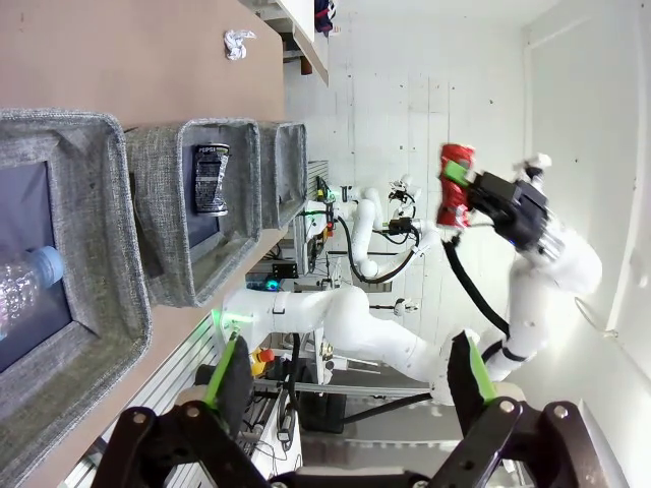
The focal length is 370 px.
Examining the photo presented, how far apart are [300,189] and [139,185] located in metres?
0.67

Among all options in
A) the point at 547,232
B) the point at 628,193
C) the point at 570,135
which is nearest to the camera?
the point at 547,232

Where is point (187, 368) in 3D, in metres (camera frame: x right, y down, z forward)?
(-0.328, 0.278, 0.786)

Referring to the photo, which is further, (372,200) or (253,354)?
(372,200)

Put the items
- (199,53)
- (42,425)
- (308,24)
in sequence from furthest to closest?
(308,24), (199,53), (42,425)

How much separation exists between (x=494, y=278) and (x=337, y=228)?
1.85 metres

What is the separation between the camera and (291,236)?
1.97 meters

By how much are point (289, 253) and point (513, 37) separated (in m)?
2.82

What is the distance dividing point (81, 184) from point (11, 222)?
86 mm

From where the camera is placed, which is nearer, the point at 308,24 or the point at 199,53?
the point at 199,53

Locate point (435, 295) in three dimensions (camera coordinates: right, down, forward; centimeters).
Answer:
(106.1, 45.7, 352.9)

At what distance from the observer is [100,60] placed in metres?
0.31

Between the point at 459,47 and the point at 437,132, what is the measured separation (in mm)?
840

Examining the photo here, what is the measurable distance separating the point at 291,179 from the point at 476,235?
276.5 centimetres

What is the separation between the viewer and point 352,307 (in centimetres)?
90.4

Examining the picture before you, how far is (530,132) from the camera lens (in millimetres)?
2890

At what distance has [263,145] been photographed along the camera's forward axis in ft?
2.27

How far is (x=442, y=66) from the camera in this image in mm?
2905

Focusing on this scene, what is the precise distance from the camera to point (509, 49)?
275.0 cm

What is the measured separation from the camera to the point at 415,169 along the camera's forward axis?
320.8 centimetres

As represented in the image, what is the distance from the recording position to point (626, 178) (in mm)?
1603

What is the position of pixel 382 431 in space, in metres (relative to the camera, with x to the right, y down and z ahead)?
(0.502, 1.684, 3.099)

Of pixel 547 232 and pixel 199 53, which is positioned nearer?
pixel 547 232
